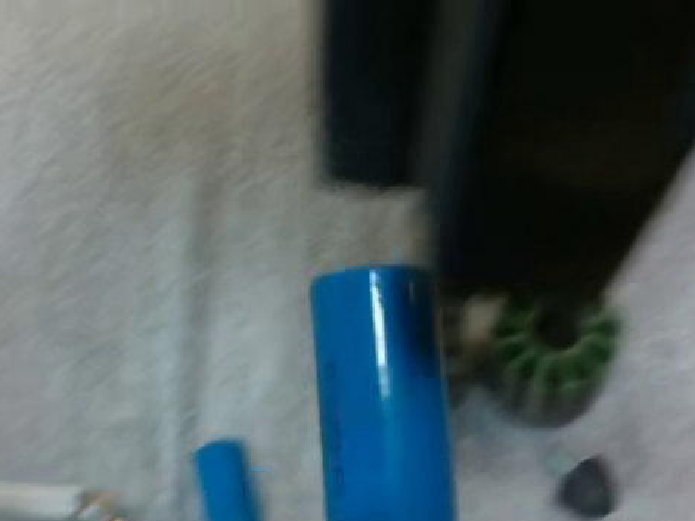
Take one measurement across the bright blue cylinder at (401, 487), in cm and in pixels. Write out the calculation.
Actual span ≈ 1.4 cm
Opposite edges: (325, 493), (453, 484)
Apparent span = √((453 − 325)² + (493 − 484)²) = 128 px
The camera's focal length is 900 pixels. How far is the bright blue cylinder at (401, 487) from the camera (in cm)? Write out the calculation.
Depth = focal length × actual span / apparent span = 900 × 1.4 / 128 = 9.8 cm
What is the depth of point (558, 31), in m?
0.092
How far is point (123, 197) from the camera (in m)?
0.364
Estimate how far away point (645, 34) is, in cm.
9.0
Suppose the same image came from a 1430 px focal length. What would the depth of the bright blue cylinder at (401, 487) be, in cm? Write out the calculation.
Depth = focal length × actual span / apparent span = 1430 × 1.4 / 128 = 15.6 cm
